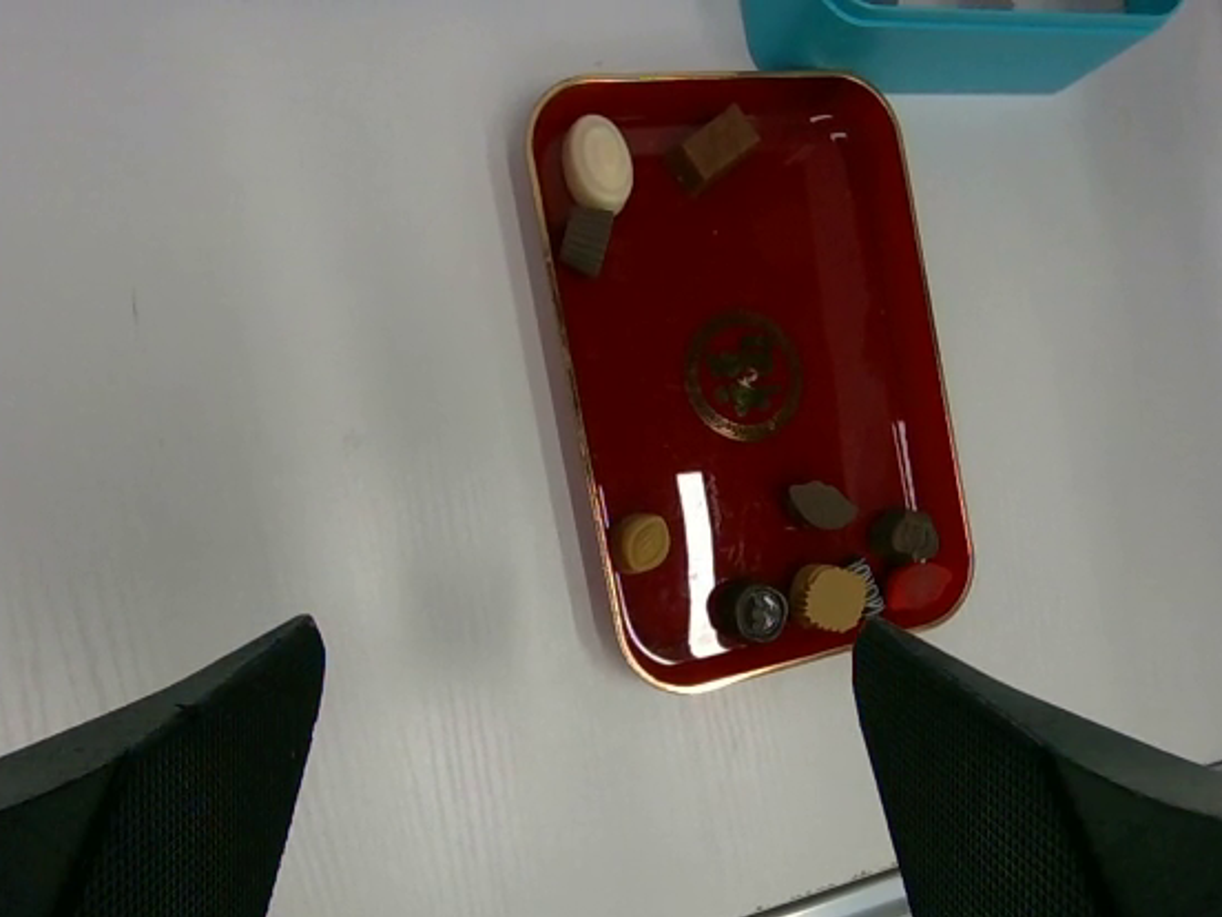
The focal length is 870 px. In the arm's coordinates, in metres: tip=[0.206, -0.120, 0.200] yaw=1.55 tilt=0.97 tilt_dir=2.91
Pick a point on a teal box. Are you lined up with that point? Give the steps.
Teal box: at (906, 49)
Going straight down, the gripper lands at: (446, 616)
Offset right in the picture ≈ 0.178 m
Offset up in the picture ≈ 0.230 m
Picture right, in the arm's axes = (cos(yaw), sin(yaw)) = (cos(1.55), sin(1.55)) = (0.021, 1.000)
Picture up, in the arm's axes = (-sin(yaw), cos(yaw)) = (-1.000, 0.021)
Move = offset right · picture right + offset up · picture up = 0.178 · (0.021, 1.000) + 0.230 · (-1.000, 0.021) = (-0.226, 0.183) m
New position = tip + move = (0.206, -0.120) + (-0.226, 0.183) = (-0.020, 0.063) m
Distance to move = √((-0.226)² + 0.183²) = 0.291 m
Lined up (within 0.02 m)? 0.291 ≥ 0.02, so no
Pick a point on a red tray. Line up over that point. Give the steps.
Red tray: at (793, 260)
Going straight down, the gripper lands at: (446, 616)
Offset right in the picture ≈ 0.146 m
Offset up in the picture ≈ 0.151 m
Picture right, in the arm's axes = (cos(yaw), sin(yaw)) = (cos(1.55), sin(1.55)) = (0.021, 1.000)
Picture up, in the arm's axes = (-sin(yaw), cos(yaw)) = (-1.000, 0.021)
Move = offset right · picture right + offset up · picture up = 0.146 · (0.021, 1.000) + 0.151 · (-1.000, 0.021) = (-0.148, 0.149) m
New position = tip + move = (0.206, -0.120) + (-0.148, 0.149) = (0.058, 0.029) m
Distance to move = √((-0.148)² + 0.149²) = 0.210 m
Lined up already (within 0.02 m)? 0.210 ≥ 0.02, so no
